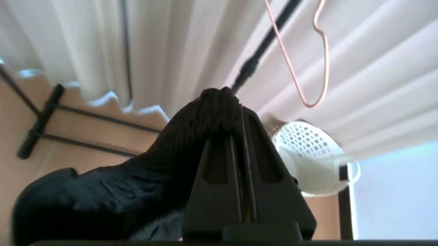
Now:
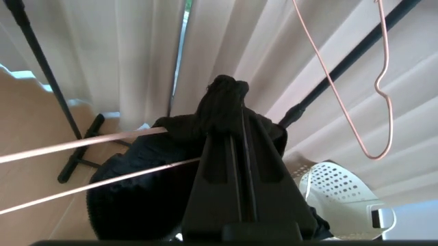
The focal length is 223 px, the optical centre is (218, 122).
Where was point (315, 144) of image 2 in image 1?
[284, 104]
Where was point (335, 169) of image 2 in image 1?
[306, 128]
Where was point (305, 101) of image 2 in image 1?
[258, 54]
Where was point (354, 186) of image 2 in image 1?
[325, 144]
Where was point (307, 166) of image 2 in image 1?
[278, 126]
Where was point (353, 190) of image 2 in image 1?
[323, 147]
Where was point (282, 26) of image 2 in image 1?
out of view
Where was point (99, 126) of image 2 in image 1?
[59, 97]
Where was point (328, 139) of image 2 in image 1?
[296, 97]
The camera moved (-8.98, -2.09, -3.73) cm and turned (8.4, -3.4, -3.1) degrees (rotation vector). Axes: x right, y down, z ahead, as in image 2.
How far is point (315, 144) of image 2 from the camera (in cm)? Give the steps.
Same point in image 1: (284, 104)
Lens distortion: small
With the camera's turn undone = (284, 104) rotated by (-8.4, 3.4, 3.1) degrees = (299, 141)
Disparity in x = 299 − 315 = -16 px
Pixels from centre = 299 − 218 = 81 px
Depth = (focal length × move right − pixels from centre × move ahead) ÷ disparity = (223 × (-8.98) − 81 × (-3.73)) ÷ (-16) = (-2002.54 − (-302.13)) ÷ (-16) = -1700.41 ÷ (-16) = 106.3 cm
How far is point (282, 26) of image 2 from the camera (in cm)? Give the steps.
Same point in image 1: out of view, so can't triangulate
Depth by eye ≈ 64.4 cm
